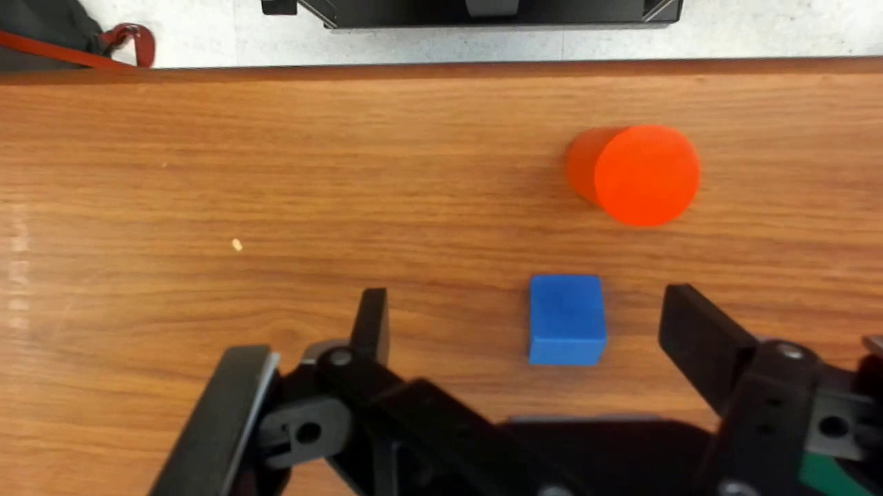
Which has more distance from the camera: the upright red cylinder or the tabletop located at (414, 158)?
the tabletop
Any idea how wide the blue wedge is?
about 3.0 cm
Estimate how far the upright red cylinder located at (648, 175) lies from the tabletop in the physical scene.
about 10.1 cm
